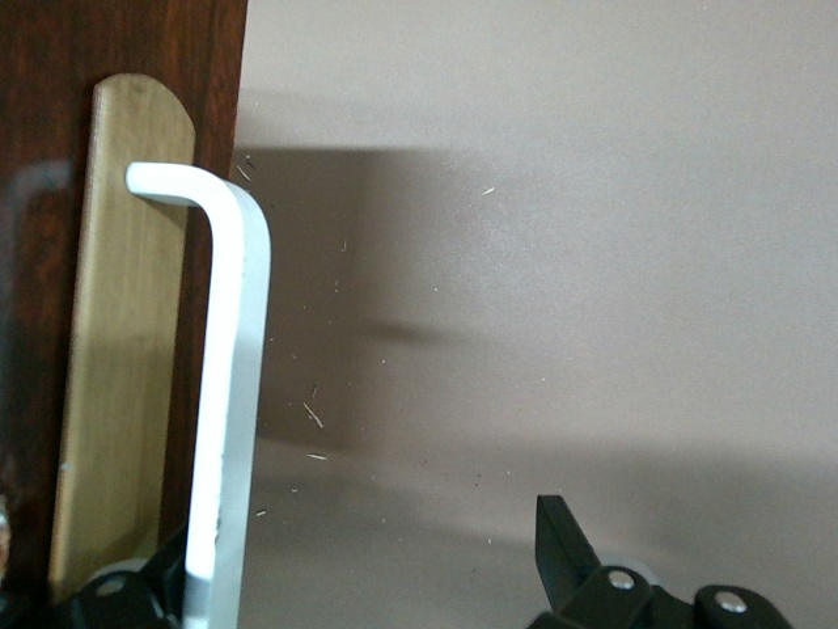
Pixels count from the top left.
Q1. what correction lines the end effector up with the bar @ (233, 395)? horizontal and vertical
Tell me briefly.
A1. Just 2.8 cm to the left and 5.2 cm up.

